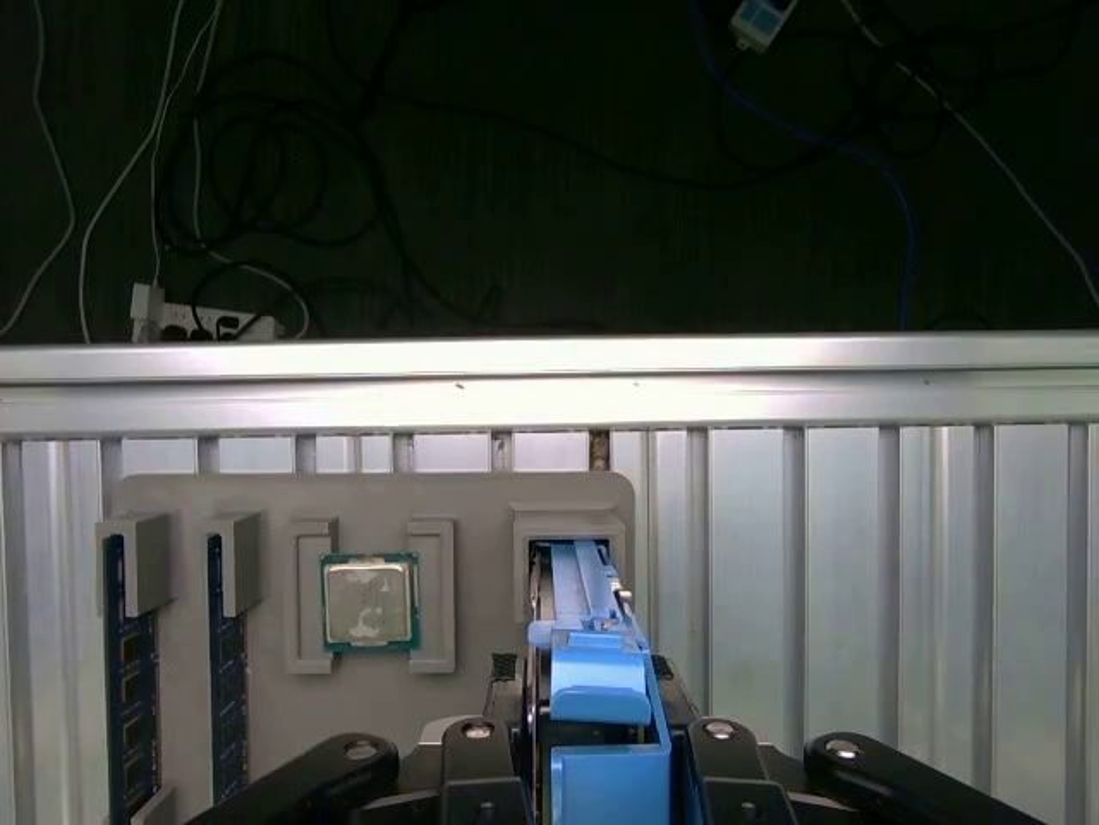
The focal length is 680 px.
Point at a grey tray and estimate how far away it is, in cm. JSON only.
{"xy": [466, 499], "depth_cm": 27.2}
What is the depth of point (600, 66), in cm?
109.2
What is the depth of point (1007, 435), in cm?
28.3
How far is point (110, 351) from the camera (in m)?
0.275
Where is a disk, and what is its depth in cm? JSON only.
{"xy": [593, 645], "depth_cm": 13.4}
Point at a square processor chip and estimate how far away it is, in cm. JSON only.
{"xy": [370, 602], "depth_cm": 26.0}
